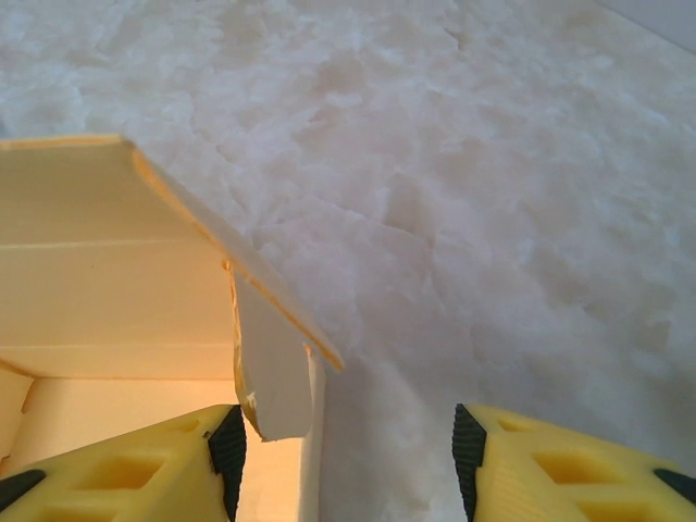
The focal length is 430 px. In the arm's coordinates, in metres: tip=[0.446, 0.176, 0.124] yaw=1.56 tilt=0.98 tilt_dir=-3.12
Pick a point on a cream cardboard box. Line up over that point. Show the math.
Cream cardboard box: pixel (144, 318)
Going straight down, the gripper lands at: (359, 470)
Offset right in the image ~ -0.073 m
Offset up in the image ~ 0.042 m
Image right, in the arm's axes = (cos(yaw), sin(yaw)) = (cos(1.56), sin(1.56)) = (0.011, 1.000)
Image up, in the arm's axes = (-sin(yaw), cos(yaw)) = (-1.000, 0.011)
Move = offset right * image right + offset up * image up = -0.073 * (0.011, 1.000) + 0.042 * (-1.000, 0.011) = (-0.043, -0.073) m
Target = tip + move = (0.446, 0.176) + (-0.043, -0.073) = (0.403, 0.103) m
Length of the move = sqrt((-0.043)**2 + (-0.073)**2) = 0.085 m
Lined up to begin with (within 0.02 m)? 0.085 >= 0.02, so no
